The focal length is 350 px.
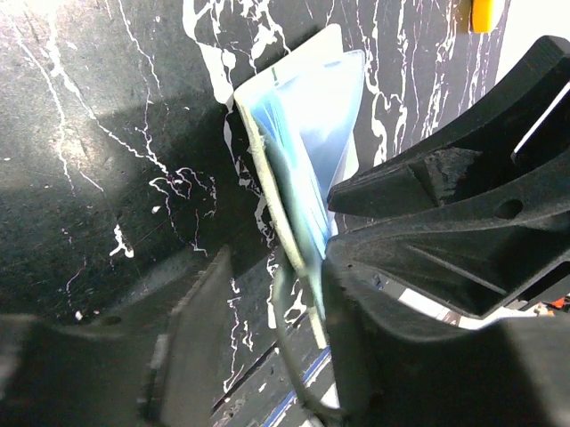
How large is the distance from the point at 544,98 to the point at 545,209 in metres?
0.060

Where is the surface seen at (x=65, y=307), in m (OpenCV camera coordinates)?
(-0.080, 0.034, 0.129)

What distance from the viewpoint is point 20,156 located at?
4.19 inches

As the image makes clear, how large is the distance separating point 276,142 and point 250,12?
0.062m

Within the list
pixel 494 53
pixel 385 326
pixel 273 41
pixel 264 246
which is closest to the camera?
pixel 385 326

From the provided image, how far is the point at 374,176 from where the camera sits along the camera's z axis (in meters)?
0.182

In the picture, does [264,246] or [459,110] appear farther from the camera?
[459,110]

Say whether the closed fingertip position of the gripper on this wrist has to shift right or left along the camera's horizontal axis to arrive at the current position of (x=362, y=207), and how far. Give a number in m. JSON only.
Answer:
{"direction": "right", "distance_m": 0.049}

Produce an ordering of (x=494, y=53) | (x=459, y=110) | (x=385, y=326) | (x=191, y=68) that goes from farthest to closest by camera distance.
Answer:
(x=494, y=53), (x=459, y=110), (x=191, y=68), (x=385, y=326)

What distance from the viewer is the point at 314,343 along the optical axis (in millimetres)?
303

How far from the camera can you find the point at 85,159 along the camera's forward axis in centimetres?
12.1

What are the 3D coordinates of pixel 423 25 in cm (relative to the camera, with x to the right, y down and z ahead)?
(12.3, -16.2, 29.2)

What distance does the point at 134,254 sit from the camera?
145 mm

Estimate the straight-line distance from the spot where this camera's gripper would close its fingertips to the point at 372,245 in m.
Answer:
0.046

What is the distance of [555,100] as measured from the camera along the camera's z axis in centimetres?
14.5

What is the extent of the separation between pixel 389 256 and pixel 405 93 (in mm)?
197

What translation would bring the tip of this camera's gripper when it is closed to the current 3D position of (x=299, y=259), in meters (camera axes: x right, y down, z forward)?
(0.011, 0.001, 0.008)

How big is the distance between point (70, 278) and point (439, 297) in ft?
0.519

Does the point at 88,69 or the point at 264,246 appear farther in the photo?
the point at 264,246

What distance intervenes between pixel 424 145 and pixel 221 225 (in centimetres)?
10.9

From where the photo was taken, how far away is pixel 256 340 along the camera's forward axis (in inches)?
9.06

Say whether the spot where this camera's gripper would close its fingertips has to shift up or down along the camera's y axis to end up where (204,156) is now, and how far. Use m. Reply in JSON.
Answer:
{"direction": "up", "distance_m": 0.046}

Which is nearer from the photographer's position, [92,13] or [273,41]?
[92,13]

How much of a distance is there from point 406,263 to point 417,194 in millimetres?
42

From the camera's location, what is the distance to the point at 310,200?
0.157 meters

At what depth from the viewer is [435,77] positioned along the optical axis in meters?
0.345

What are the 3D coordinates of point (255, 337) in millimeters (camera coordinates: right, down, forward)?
(-15, 79, 227)
